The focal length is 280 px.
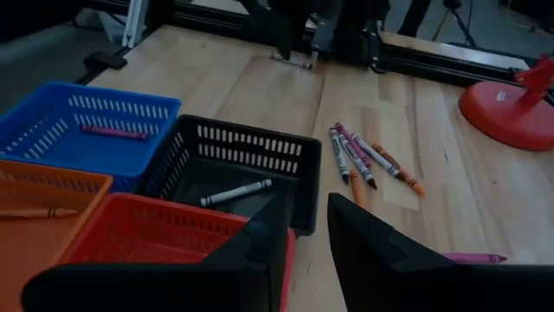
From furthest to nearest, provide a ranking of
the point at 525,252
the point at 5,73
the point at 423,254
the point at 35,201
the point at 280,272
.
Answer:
1. the point at 5,73
2. the point at 525,252
3. the point at 35,201
4. the point at 280,272
5. the point at 423,254

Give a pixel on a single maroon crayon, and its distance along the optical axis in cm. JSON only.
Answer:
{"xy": [114, 133], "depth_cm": 33.6}

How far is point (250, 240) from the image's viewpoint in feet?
0.223

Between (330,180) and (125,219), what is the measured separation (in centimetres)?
21.4

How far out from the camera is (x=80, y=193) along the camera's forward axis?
0.249m

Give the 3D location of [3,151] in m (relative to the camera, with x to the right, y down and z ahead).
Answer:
(-0.262, -0.006, 0.265)

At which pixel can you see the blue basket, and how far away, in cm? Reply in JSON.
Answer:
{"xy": [82, 121], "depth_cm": 33.7}

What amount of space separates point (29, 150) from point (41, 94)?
0.061 meters

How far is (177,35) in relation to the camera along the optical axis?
0.530 metres

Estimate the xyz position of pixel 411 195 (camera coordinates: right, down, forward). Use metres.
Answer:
(0.155, 0.045, 0.331)

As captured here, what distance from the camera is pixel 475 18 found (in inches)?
123.72

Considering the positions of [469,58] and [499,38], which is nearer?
[469,58]

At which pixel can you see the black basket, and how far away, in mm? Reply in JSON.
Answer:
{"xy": [247, 152], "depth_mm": 314}

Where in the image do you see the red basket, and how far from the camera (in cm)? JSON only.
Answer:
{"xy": [143, 227], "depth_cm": 24.3}

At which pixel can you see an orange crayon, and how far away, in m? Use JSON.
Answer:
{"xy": [35, 211], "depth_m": 0.254}

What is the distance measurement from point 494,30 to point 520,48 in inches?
15.79

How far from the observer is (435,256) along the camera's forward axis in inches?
2.39

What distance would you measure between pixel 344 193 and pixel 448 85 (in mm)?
354

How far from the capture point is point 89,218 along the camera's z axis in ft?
0.685

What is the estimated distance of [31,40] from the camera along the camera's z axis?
1.805 m

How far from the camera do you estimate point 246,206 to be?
0.292 m

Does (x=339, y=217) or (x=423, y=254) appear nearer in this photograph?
(x=423, y=254)
